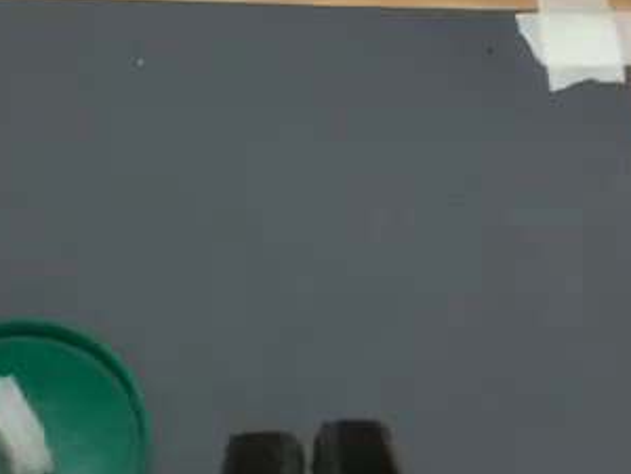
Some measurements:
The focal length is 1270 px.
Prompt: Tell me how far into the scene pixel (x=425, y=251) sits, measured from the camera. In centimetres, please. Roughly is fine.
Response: It's 45 cm away.

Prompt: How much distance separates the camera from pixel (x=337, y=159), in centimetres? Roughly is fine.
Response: It's about 47 cm away.

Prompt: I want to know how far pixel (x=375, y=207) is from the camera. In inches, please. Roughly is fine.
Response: I'd estimate 18 in.

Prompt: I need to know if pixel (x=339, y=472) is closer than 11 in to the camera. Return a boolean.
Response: True

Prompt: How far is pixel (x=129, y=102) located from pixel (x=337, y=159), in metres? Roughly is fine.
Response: 0.08 m

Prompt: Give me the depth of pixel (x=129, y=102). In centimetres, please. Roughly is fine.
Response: Its depth is about 49 cm.

